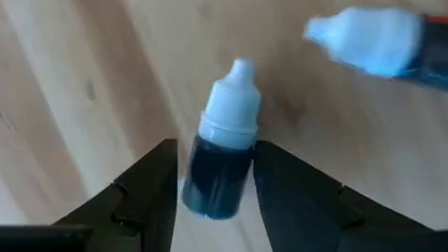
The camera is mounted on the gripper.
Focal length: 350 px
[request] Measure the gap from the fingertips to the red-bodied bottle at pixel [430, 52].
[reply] 63 millimeters
